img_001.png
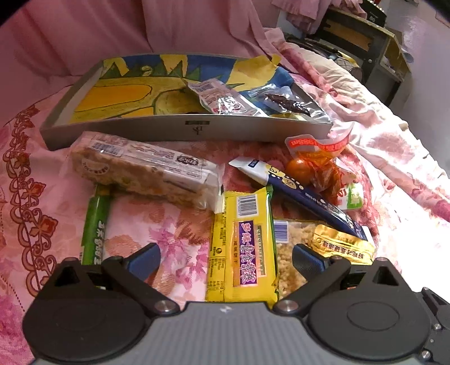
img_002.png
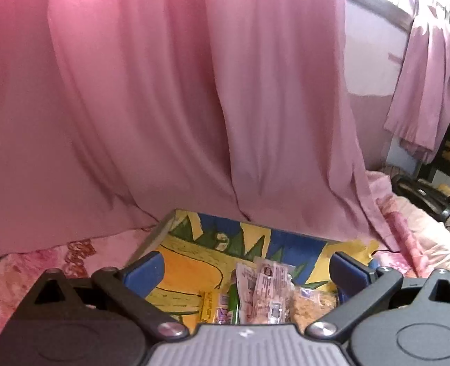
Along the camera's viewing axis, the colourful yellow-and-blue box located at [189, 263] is 388 mm out.
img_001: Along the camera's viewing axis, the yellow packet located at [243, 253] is 147 mm out.
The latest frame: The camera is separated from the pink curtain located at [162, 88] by 435 mm.
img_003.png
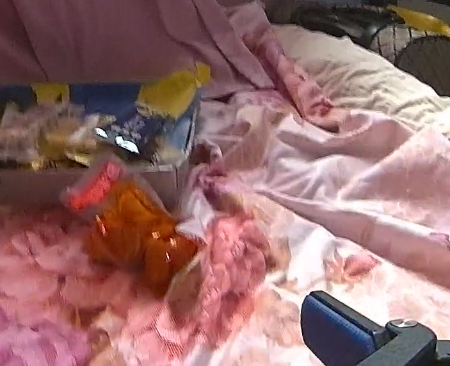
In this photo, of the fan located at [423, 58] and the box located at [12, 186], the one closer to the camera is the box.
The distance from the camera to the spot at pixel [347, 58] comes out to 590 mm.
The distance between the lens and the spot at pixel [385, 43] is 657 mm.
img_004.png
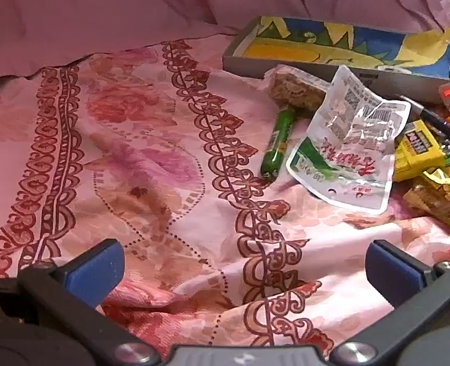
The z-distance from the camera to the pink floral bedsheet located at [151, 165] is 314 mm.
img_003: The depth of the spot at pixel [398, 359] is 79 mm.
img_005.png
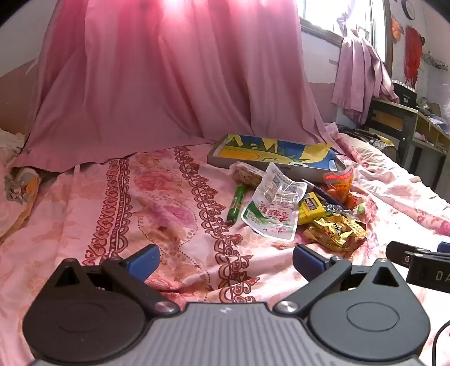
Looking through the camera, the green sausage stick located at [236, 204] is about 376 mm away.
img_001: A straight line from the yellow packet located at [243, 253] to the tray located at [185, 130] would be 132 mm long.
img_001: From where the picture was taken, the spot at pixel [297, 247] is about 127 mm away.
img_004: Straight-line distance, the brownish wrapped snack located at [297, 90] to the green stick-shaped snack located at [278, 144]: 85 mm.
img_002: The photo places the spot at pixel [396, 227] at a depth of 451 mm.
